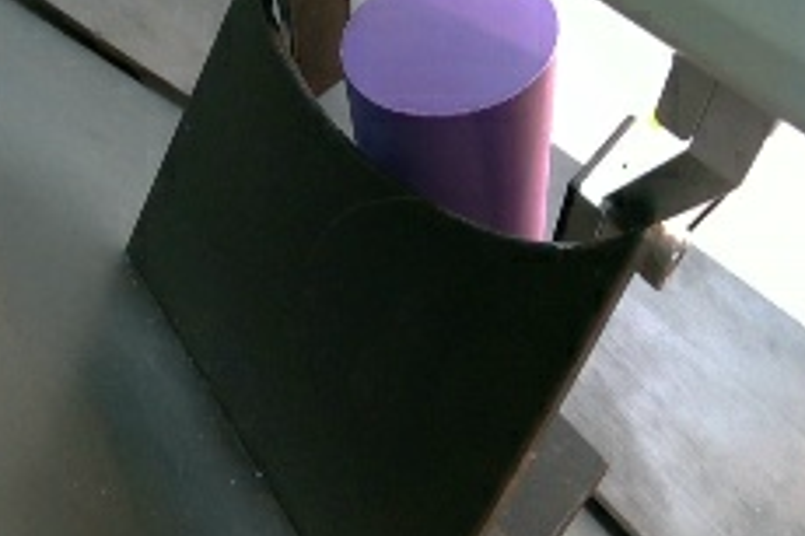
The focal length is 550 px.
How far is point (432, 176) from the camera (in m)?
0.117
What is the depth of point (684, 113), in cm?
8.8
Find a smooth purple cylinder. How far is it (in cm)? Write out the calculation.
Location: (449, 71)
Edge pixels: (347, 92), (550, 105)
Span in pixels = sqrt((550 - 347)^2 + (105 - 92)^2) = 203 px
Physical span: about 4.4 cm
Distance = focal length * physical span / span in pixels = 550 * 4.4 / 203 = 11.9 cm
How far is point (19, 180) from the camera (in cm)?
14.8
